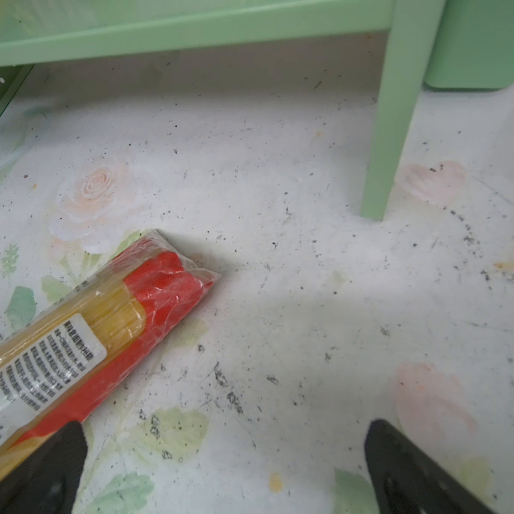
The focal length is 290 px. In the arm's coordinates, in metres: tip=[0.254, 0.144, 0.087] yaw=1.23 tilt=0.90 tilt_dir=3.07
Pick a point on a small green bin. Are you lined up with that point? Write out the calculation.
Small green bin: at (489, 44)
Spot straight below the gripper: (267, 420)
Error right in the picture ≈ 0.148 m
Error up in the picture ≈ 0.186 m
Picture right, in the arm's axes = (cos(yaw), sin(yaw)) = (cos(1.23), sin(1.23)) = (0.334, 0.942)
Picture up, in the arm's axes = (-sin(yaw), cos(yaw)) = (-0.942, 0.334)
Move = error right × picture right + error up × picture up = 0.148 × (0.334, 0.942) + 0.186 × (-0.942, 0.334) = (-0.126, 0.202) m
Target = tip + move = (0.254, 0.144) + (-0.126, 0.202) = (0.128, 0.346) m
Length of the move = √((-0.126)² + 0.202²) = 0.238 m
Lined up (within 0.02 m)? 0.238 ≥ 0.02, so no
